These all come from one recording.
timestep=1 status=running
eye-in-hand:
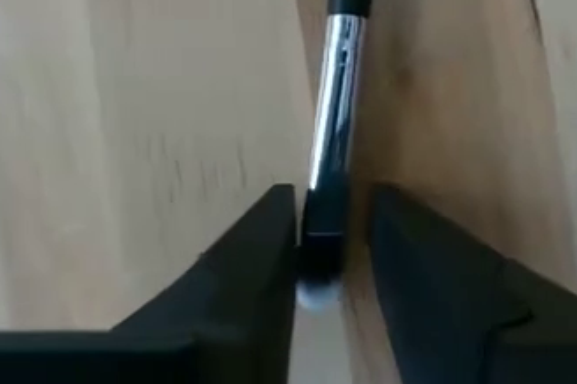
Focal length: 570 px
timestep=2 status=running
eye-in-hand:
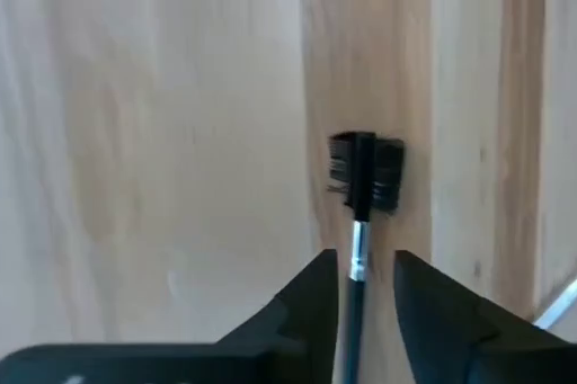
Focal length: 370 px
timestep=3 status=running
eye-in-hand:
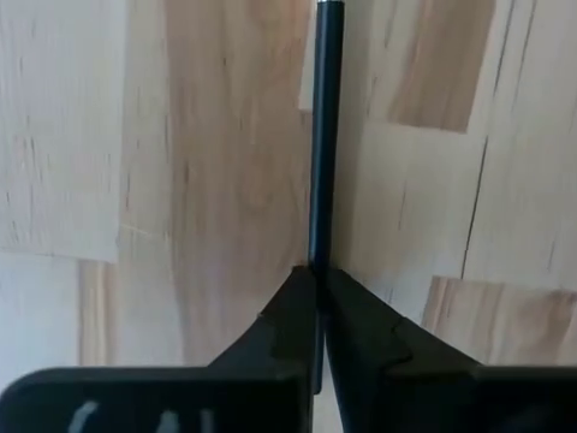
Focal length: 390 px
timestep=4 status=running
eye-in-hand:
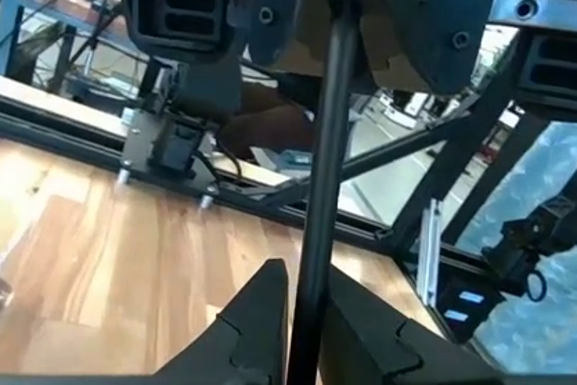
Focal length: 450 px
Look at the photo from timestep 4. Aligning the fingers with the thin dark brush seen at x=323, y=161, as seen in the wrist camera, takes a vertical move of 33 mm up.
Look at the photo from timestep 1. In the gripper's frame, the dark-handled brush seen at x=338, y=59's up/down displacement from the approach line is 33 mm up.
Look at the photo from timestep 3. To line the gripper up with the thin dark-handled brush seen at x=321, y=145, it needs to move 2 mm left.
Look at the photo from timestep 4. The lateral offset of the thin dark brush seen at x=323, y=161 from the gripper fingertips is 2 mm right.
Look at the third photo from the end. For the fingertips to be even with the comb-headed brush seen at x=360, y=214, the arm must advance 18 mm.
